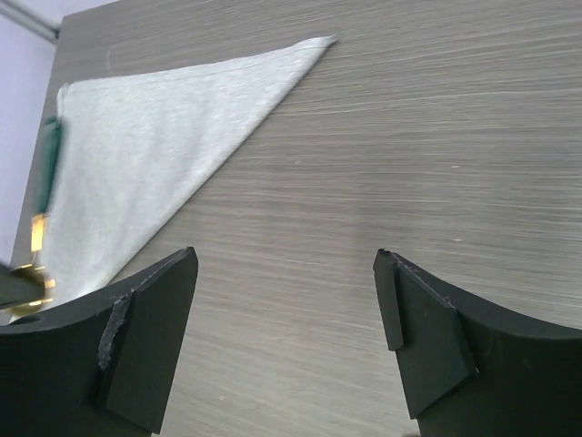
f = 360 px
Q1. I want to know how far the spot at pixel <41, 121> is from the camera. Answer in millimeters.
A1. 624 mm

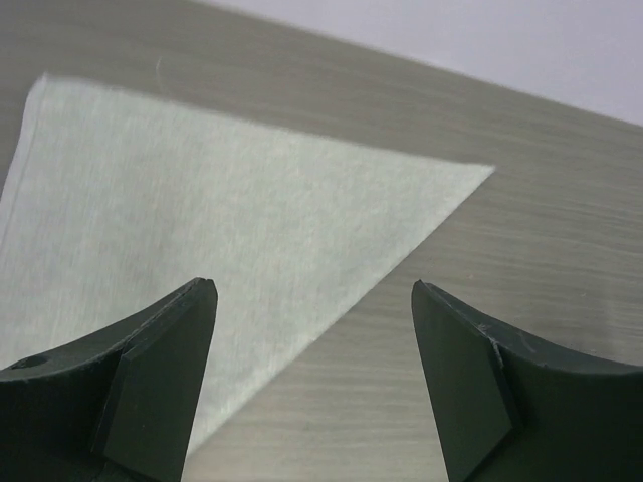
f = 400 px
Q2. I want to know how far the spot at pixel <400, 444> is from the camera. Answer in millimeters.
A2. 369 mm

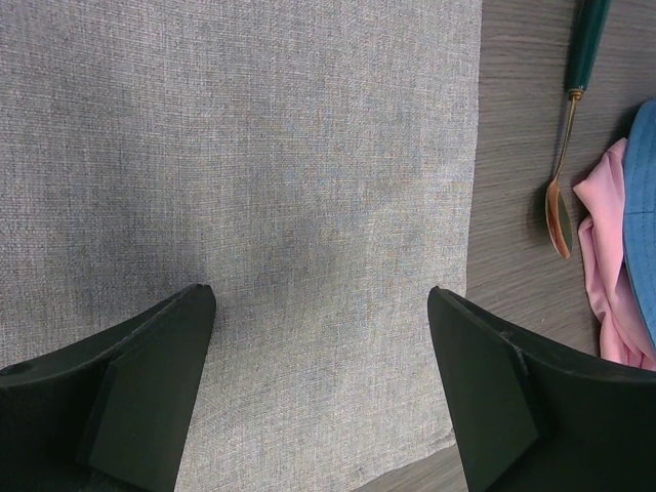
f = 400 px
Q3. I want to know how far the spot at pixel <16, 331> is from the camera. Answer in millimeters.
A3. 125 mm

